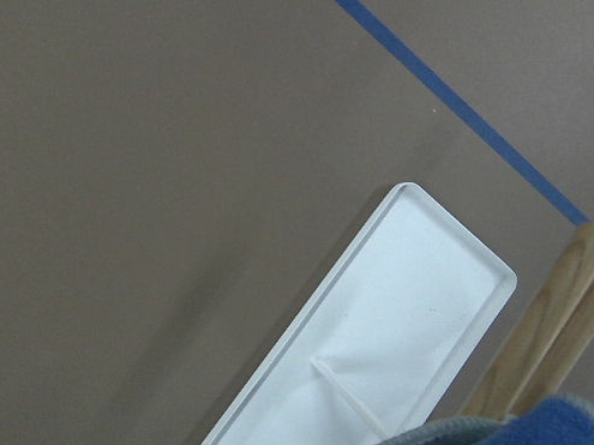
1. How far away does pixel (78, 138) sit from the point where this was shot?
28.7 cm.
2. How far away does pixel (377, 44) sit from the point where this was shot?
32.5 cm.
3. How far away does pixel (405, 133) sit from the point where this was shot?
33.5 cm.
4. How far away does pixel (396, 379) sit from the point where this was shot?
34.8 cm.
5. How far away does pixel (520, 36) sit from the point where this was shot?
34.9 cm.
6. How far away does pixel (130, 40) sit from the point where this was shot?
28.9 cm.
